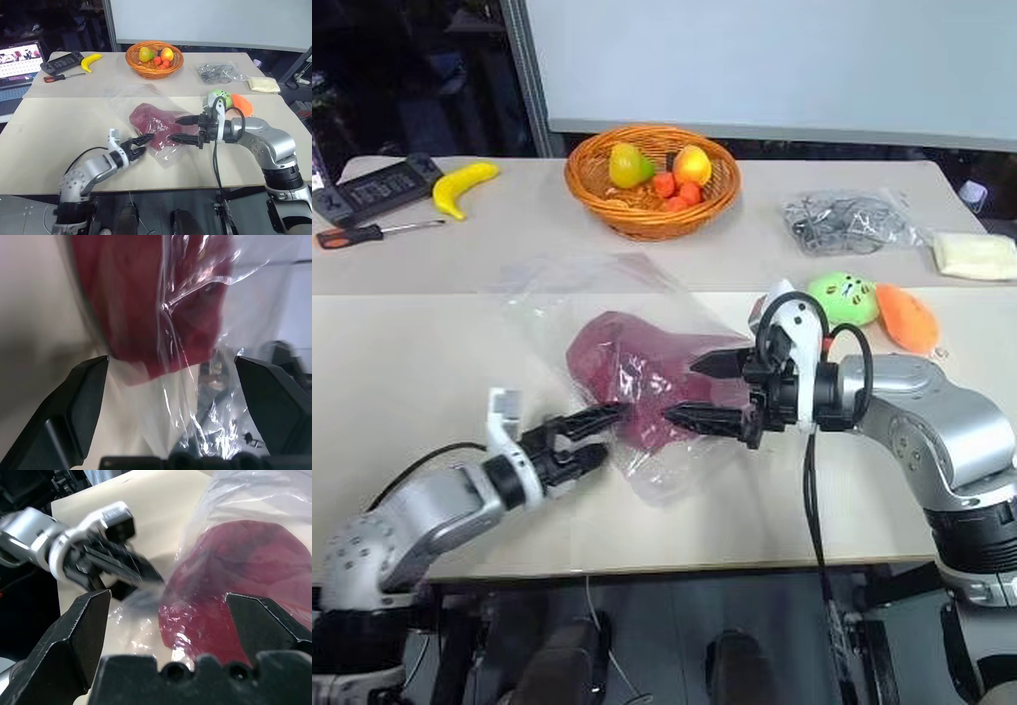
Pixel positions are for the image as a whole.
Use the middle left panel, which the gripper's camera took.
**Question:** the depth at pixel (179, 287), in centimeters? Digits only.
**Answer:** 9.4

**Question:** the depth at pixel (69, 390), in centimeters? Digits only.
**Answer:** 6.9

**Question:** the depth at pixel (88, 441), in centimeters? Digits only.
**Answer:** 7.7

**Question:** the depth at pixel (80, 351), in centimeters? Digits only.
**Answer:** 11.1

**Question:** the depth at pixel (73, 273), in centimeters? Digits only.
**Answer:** 9.3

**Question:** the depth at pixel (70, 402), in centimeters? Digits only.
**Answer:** 6.4

